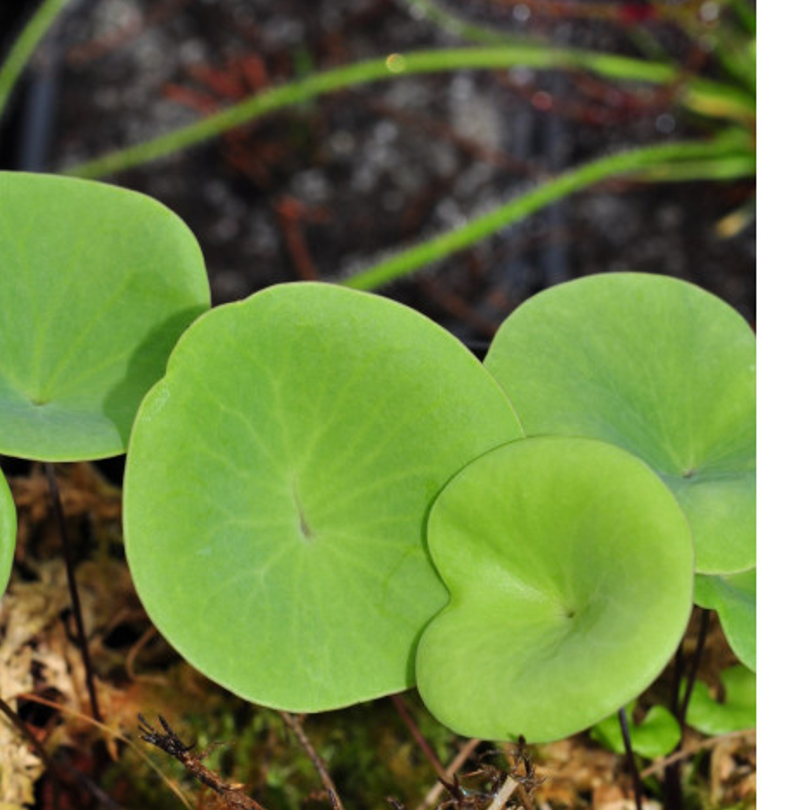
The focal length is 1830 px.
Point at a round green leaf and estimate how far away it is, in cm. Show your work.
Pixel: (302, 488)
Opposite edges: (246, 696), (357, 295)
Span in the image = sqrt((357 - 246)^2 + (696 - 295)^2) = 416 px
True span: about 3.7 cm
Depth = focal length * true span / span in the image = 1830 * 3.7 / 416 = 16.3 cm
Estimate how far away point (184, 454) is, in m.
0.160
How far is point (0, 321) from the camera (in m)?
0.172
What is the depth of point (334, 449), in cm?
16.5
